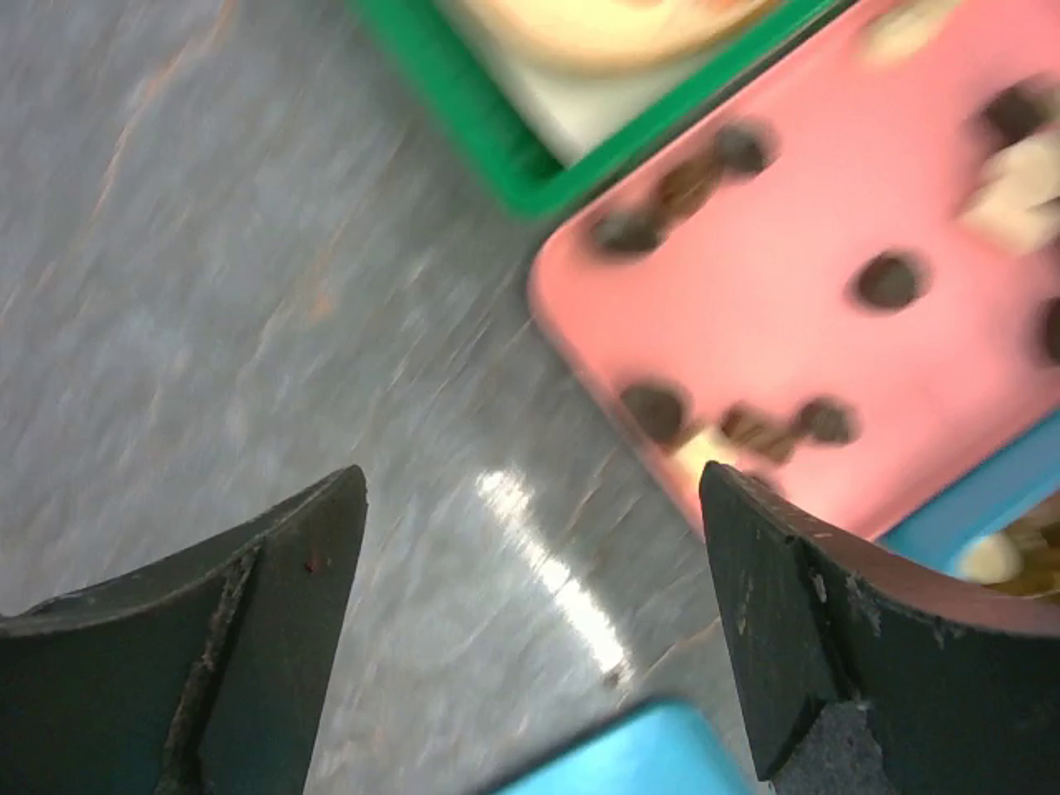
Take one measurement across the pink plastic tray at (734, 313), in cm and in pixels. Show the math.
Actual size ≈ 22.4 cm
Edges: (745, 89), (1007, 441)
Size in the image = √((1007 − 745)² + (441 − 89)²) = 439 px
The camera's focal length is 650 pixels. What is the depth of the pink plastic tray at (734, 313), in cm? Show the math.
Depth = focal length × actual size / size in the image = 650 × 22.4 / 439 = 33.2 cm
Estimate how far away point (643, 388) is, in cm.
32.0
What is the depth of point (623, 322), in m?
0.335
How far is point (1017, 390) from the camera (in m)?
0.330
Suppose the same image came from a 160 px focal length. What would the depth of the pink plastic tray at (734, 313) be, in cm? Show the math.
Depth = focal length × actual size / size in the image = 160 × 22.4 / 439 = 8.2 cm
